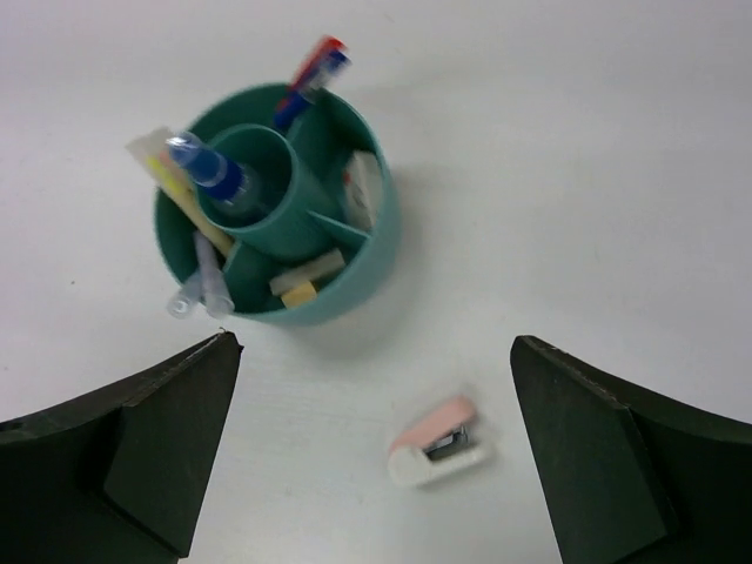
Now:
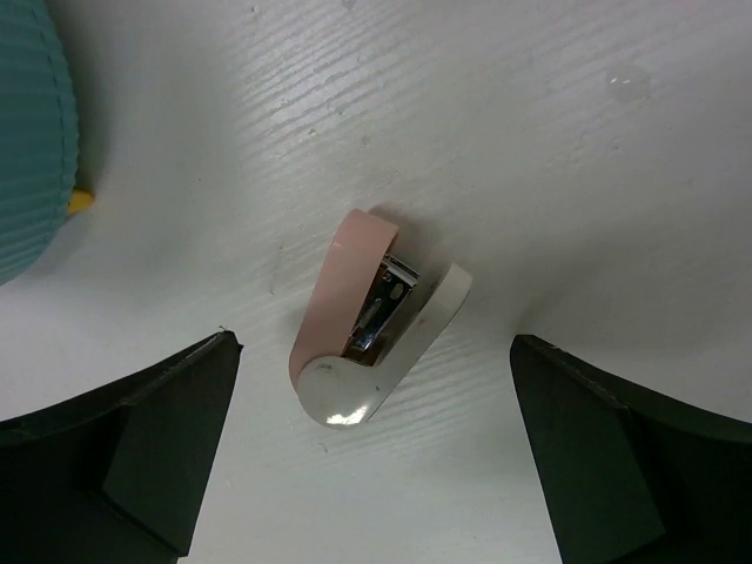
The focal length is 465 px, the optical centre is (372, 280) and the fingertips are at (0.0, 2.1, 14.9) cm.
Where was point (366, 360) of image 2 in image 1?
[430, 460]
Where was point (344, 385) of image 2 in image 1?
[417, 465]
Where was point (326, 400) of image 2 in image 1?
[403, 468]
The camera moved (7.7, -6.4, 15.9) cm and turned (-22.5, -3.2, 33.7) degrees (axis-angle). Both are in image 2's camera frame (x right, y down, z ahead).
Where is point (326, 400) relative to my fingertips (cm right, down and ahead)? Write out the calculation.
Match in image 1: (403, 468)
Lens distortion: small
With the camera's turn undone = (403, 468) rotated by (22.5, 3.2, -33.7) degrees = (469, 234)
Shift in y = 234 - 400 = -166 px
Pixels from centre = 234 - 280 = -46 px
Depth = (focal length · move down - pixels from centre · move ahead) / shift = (465 · (-6.4) - (-46) · 15.9) / (-166) = (-2976 - (-731.4)) / (-166) = -2244.6 / (-166) = 13.5 cm
Right of the camera = (x - centre x) · depth / focal length = (326 - 372) · 13.5 / 465 = -1.3 cm
Down from the camera = (y - centre y) · depth / focal length = (400 - 280) · 13.5 / 465 = 3.5 cm
Offset = (right, down, depth) - fingertips = (-1.3, 3.5, 13.5) - (0.0, 2.1, 14.9) = (-1.3, 1.4, -1.4) cm
Is that point where the fingertips would close? yes
